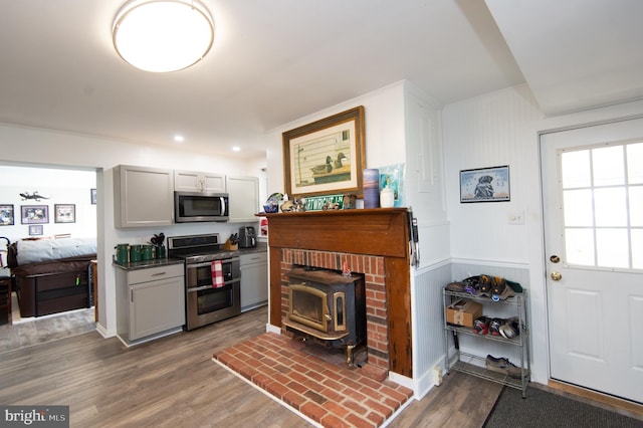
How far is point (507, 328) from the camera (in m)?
2.238
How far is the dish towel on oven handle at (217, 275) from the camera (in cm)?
370.7
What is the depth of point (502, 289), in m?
2.277
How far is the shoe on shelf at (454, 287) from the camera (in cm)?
248.4
